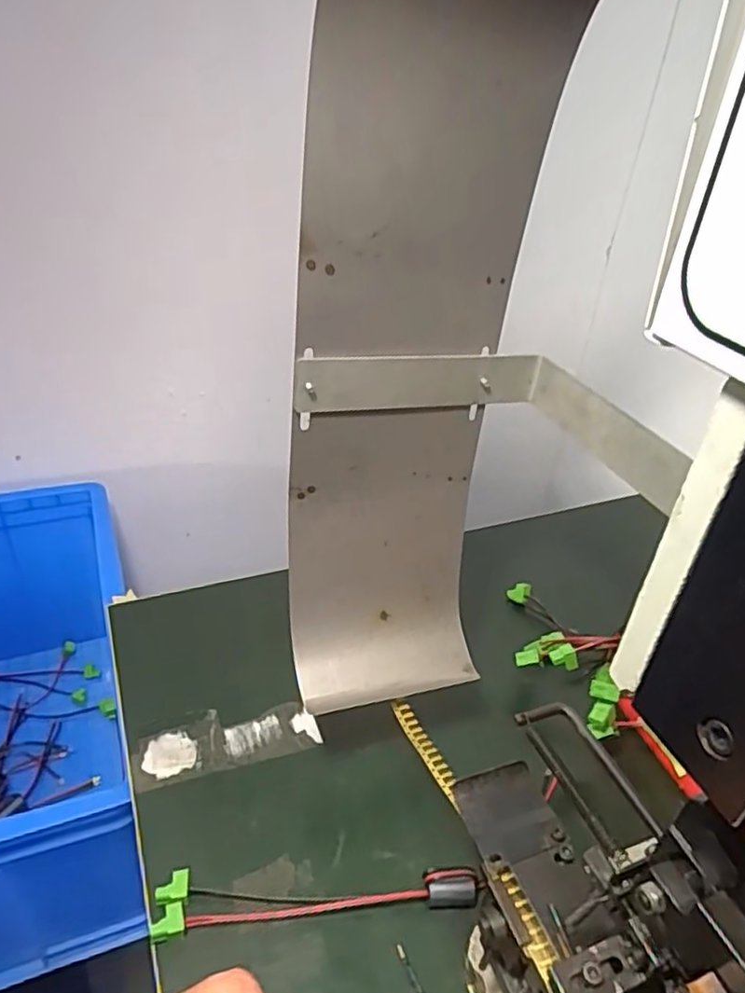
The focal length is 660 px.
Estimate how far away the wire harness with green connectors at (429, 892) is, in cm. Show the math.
Edge pixels: (158, 908), (477, 875)
Real size ≈ 18.8 cm
Size in the image = √((477 - 158)² + (908 - 875)²) = 321 px
Distance from the camera = focal length × real size / size in the image = 660 × 18.8 / 321 = 38.7 cm
